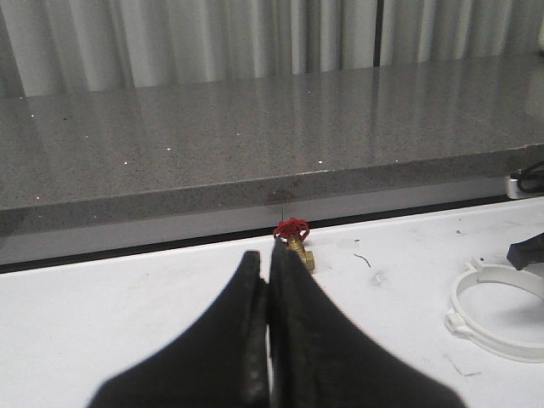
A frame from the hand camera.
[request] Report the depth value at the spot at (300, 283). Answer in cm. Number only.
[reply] 9.8
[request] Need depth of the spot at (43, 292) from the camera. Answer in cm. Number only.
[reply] 53.5
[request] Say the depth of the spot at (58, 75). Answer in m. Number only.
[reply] 1.116
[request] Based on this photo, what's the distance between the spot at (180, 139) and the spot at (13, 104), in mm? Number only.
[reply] 573
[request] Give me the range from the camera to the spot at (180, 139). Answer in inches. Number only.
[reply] 29.4
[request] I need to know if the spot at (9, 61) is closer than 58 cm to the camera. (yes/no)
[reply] no
